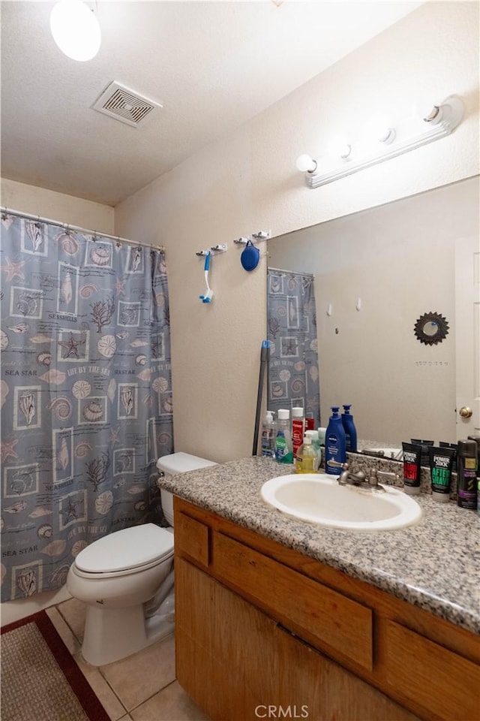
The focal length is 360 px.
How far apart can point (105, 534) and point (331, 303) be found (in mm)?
1747

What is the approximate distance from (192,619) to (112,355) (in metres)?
1.38

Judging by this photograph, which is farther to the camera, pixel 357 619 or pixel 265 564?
pixel 265 564

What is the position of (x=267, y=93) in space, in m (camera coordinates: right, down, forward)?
(0.12, -1.17, 1.59)

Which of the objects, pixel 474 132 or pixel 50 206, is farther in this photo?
pixel 50 206

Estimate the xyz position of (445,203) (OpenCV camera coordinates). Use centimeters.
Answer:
(65, -50, 115)

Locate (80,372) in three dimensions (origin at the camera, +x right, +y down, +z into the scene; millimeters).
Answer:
(-866, 67, 1975)

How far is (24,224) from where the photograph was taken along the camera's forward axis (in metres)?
1.79

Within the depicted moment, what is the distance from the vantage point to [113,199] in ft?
8.79

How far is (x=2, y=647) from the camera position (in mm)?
1589

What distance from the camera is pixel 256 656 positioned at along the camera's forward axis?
1002mm

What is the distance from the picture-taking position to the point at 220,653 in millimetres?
1112

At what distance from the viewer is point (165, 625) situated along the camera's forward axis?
172cm

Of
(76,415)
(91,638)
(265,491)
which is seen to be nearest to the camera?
(265,491)

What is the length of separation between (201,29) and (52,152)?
3.88ft

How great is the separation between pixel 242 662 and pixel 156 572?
615mm

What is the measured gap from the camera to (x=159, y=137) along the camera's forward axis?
191 cm

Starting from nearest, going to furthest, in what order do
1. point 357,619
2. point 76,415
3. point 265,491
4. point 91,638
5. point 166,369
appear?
1. point 357,619
2. point 265,491
3. point 91,638
4. point 76,415
5. point 166,369

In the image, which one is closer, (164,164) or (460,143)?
(460,143)

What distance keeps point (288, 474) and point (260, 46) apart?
161 cm

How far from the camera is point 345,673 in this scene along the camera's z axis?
0.80 meters

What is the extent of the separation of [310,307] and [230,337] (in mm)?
505

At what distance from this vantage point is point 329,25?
1268mm
